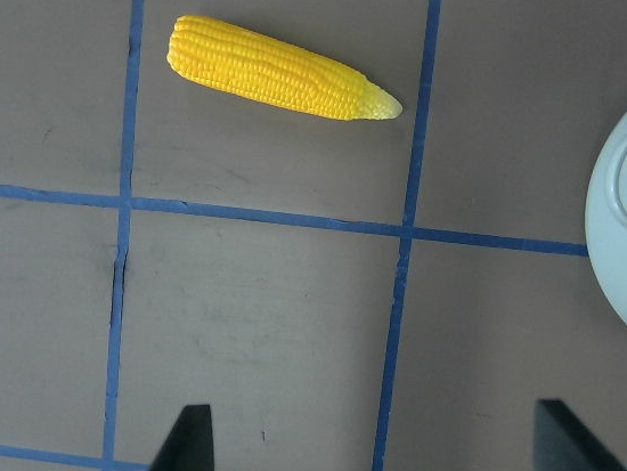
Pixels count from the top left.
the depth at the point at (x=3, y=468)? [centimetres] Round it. I'd estimate 49 centimetres.
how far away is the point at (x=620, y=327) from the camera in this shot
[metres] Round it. 0.44 metres, roughly.
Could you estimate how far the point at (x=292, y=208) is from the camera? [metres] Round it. Somewhere near 0.44 metres.
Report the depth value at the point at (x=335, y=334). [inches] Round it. It's roughly 18 inches from the lens.
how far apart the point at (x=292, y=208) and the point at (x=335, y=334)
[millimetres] Close to 115 millimetres.
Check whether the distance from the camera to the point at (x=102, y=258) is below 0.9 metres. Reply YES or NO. YES.
